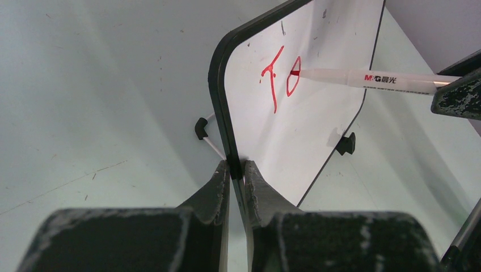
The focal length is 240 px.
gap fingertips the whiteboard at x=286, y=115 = 2 inches
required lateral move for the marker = Right
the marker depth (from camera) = 5 inches
